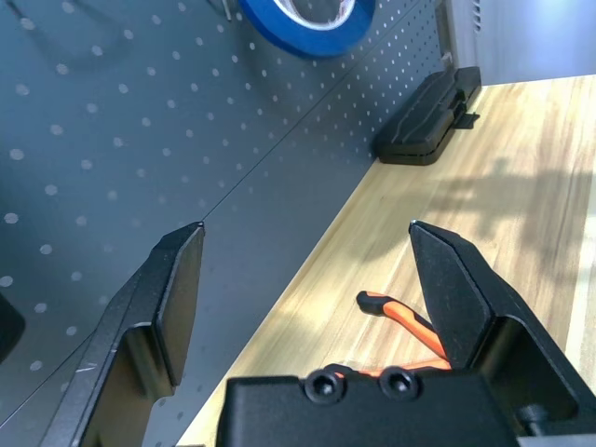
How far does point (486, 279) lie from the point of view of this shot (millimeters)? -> 88 mm.
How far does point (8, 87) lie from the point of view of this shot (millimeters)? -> 184 mm.
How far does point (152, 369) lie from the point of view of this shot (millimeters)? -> 85 mm.
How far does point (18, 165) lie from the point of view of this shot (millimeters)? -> 189 mm.
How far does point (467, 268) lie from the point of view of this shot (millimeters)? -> 92 mm.
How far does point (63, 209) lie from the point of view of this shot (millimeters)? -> 203 mm.
